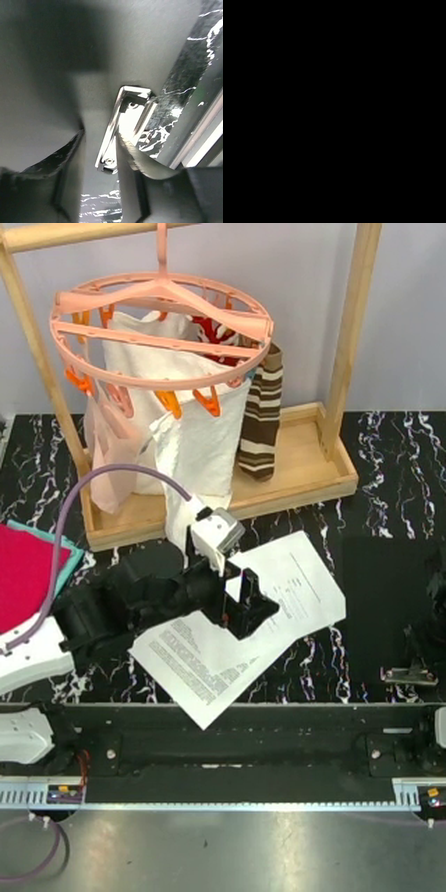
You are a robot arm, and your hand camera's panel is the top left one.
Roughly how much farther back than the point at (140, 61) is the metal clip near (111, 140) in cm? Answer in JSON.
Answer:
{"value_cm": 4.6}
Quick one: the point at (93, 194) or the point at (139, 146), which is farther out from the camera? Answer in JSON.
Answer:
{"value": "point at (93, 194)"}
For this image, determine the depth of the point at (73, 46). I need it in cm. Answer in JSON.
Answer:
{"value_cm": 10.2}
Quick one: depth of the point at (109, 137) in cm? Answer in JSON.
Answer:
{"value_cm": 16.0}
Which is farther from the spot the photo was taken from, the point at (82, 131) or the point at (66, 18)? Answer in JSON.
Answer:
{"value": "point at (82, 131)"}
